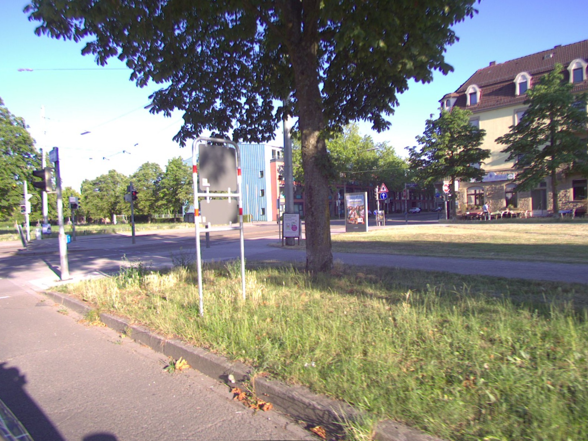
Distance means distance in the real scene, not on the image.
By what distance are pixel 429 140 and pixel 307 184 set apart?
2626 cm

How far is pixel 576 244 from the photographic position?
37.7 feet

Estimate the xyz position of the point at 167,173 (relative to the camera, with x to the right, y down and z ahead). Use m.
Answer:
(-19.70, -7.13, 56.37)

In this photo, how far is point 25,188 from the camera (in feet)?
93.0

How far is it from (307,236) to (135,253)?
12.3 meters

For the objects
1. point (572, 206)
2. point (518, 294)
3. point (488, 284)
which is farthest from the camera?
point (572, 206)

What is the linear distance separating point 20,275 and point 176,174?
153 feet

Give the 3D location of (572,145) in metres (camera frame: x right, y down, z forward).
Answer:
(19.04, -5.01, 25.62)

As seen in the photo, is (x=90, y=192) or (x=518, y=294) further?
(x=90, y=192)

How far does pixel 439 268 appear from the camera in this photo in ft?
26.0

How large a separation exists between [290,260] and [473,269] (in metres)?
4.55

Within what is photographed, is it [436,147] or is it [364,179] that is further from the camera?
[364,179]

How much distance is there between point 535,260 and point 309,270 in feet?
17.0

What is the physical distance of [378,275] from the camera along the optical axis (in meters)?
7.19

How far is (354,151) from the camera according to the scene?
201ft

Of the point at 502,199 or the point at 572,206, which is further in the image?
the point at 502,199

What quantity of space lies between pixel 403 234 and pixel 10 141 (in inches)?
1539

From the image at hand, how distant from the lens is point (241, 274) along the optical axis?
22.6ft

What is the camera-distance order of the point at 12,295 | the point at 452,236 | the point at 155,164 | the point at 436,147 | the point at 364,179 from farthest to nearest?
the point at 364,179, the point at 155,164, the point at 436,147, the point at 452,236, the point at 12,295

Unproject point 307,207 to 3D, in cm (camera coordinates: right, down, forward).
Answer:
(24, -24, 677)

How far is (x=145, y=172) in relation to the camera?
60037mm

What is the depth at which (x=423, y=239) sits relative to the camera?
15.7 metres

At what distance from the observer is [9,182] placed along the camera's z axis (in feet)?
99.0
